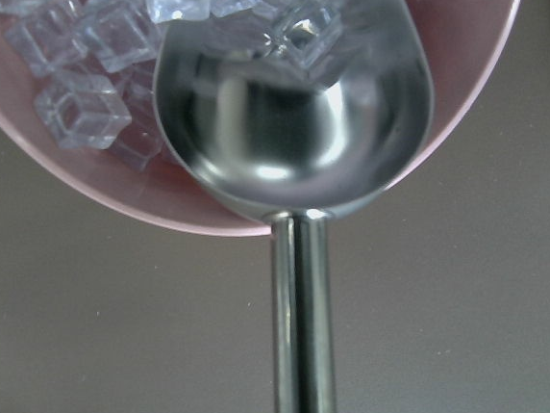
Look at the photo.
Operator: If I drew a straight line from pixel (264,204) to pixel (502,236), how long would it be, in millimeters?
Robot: about 196 mm
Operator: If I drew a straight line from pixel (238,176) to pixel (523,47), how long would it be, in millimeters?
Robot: about 211 mm
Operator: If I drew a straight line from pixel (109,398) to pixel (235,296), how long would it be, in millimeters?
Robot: about 92 mm
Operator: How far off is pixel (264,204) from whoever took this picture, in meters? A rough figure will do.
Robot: about 0.13 m
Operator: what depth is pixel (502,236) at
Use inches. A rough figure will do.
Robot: about 11 in
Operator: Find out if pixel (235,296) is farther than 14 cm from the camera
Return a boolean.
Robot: true
